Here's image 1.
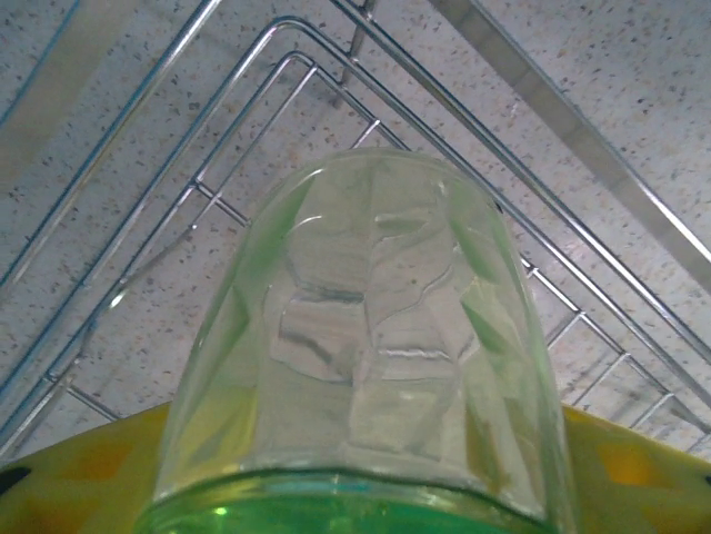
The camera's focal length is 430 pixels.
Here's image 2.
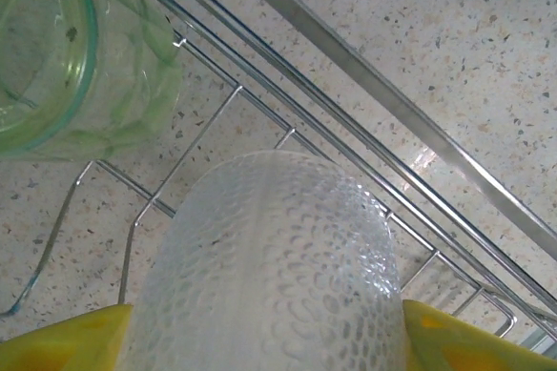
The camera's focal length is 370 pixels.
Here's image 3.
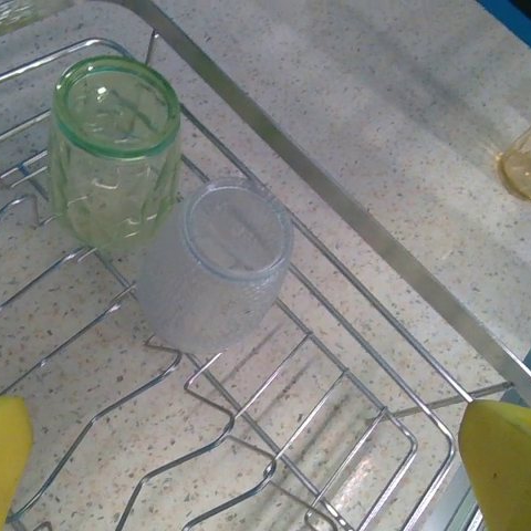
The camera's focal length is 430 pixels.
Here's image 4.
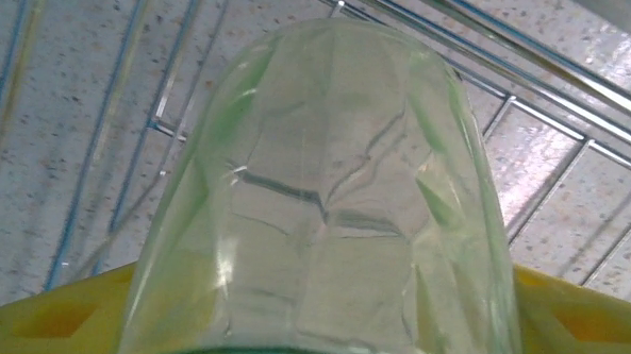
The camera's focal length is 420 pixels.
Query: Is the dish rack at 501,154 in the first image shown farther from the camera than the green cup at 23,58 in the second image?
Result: Yes.
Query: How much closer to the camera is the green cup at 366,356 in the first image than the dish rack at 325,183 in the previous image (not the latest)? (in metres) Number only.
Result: 0.135
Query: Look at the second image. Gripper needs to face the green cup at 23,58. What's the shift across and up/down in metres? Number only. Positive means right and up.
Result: [-0.051, 0.062]
